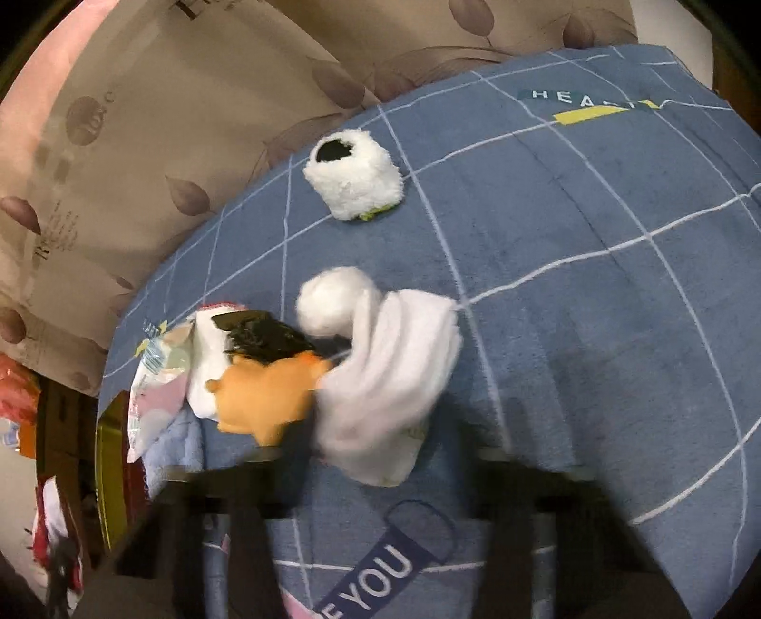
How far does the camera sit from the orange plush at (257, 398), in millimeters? 134 millimetres
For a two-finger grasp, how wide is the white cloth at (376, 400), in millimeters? 39 millimetres
